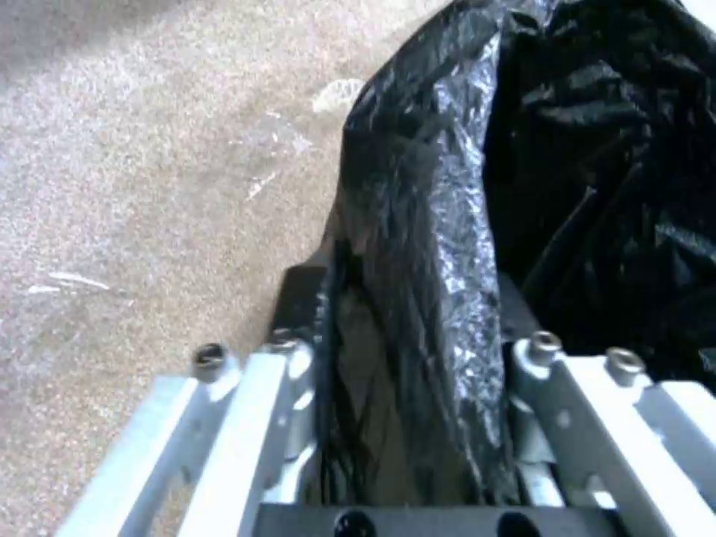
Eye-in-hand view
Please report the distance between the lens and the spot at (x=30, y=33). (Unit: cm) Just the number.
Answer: 33.2
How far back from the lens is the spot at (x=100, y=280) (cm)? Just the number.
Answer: 29.0
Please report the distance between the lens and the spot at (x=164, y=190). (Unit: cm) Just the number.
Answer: 33.0
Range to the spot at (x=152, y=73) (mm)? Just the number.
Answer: 357
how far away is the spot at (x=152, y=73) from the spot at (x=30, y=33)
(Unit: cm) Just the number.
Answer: 10.3
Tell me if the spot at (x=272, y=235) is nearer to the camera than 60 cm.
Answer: yep
